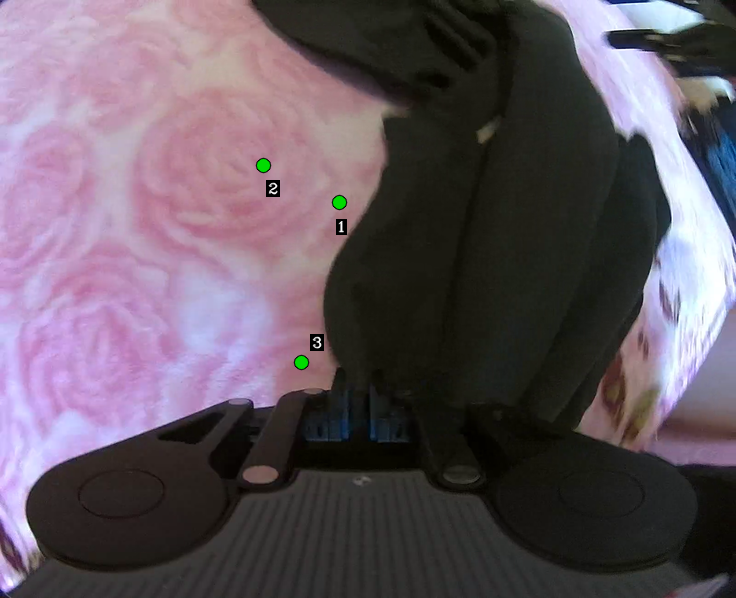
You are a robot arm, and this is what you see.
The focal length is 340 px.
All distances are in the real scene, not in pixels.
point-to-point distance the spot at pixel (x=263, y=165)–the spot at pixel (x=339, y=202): 5.5 centimeters
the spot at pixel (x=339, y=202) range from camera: 21.0 centimeters
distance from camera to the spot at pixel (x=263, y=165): 20.0 centimeters
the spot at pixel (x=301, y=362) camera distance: 19.2 centimeters
